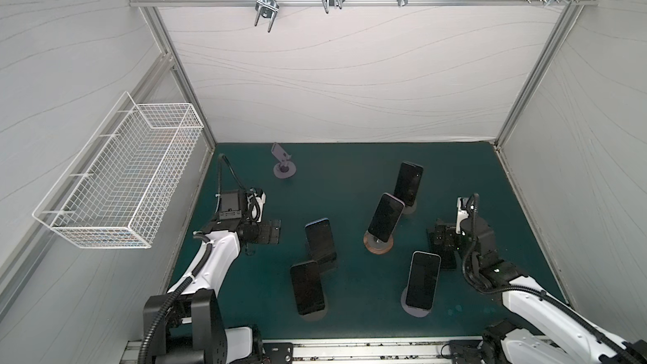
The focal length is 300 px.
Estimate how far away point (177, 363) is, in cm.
41.2
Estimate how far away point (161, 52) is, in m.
0.938
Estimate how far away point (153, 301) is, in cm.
42.7
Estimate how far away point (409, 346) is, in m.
0.784
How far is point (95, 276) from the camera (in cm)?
67.5
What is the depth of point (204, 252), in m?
0.547
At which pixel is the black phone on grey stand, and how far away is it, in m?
(439, 242), 0.814 m
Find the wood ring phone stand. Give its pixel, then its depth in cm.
(373, 244), 95.7 cm
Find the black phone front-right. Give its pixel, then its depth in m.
(423, 282), 0.783 m
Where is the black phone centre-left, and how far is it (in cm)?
(319, 234), 82.3 cm
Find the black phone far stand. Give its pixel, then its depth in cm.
(407, 186), 99.1 cm
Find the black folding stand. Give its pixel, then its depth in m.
(329, 263), 0.884 m
